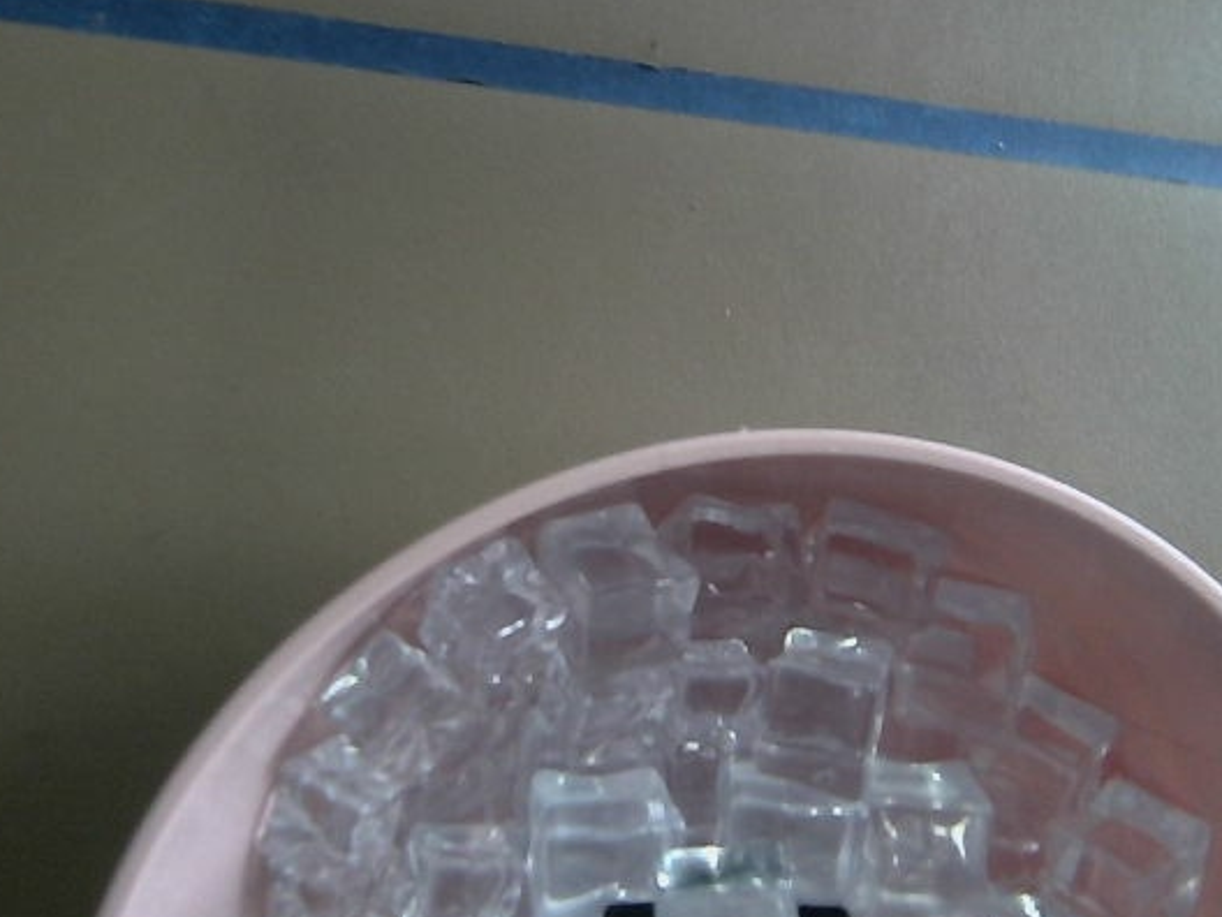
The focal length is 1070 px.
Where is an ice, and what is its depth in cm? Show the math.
Pixel: (1123, 881)
Opposite edges: (1054, 834), (1192, 909)
Size in pixels = sqrt((1192 - 1054)^2 + (909 - 834)^2) = 157 px
Physical size: about 2.9 cm
Depth = focal length * physical size / size in pixels = 1070 * 2.9 / 157 = 19.8 cm
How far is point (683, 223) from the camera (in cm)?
24.6
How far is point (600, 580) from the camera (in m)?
0.194
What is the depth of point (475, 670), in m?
0.189
